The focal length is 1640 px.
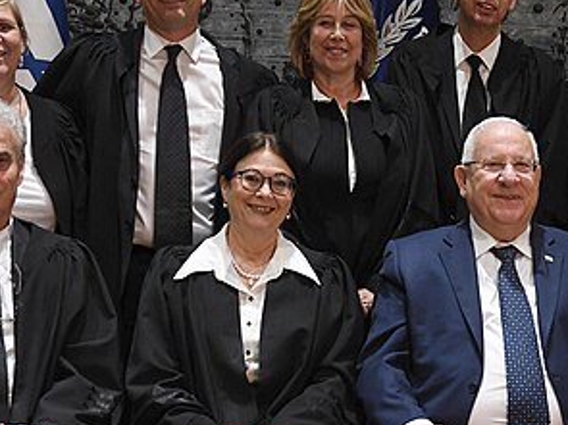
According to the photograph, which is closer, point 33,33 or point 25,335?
point 25,335

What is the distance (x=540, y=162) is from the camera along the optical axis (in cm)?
456

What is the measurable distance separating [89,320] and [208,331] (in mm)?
296

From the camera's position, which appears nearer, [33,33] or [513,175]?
[513,175]

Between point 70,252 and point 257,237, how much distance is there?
0.46m

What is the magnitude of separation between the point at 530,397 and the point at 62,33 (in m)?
2.27

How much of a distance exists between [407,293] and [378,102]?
65 centimetres

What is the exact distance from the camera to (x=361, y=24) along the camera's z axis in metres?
4.50

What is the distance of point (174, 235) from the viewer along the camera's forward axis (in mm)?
4534

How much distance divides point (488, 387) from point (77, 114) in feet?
4.80

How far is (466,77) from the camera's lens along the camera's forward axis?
479 centimetres

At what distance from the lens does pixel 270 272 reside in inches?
164

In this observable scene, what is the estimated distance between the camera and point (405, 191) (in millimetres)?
4526

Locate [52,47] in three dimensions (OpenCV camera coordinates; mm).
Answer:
(-743, -534, 5477)

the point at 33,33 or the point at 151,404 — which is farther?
the point at 33,33

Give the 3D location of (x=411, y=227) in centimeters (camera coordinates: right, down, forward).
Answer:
(35, 4, 454)

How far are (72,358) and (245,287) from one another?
460mm

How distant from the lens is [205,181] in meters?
4.59

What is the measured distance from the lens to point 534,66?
15.7 feet

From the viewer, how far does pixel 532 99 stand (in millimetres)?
4757

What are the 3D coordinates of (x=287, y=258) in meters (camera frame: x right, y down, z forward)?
(0.01, 0.12, 4.21)
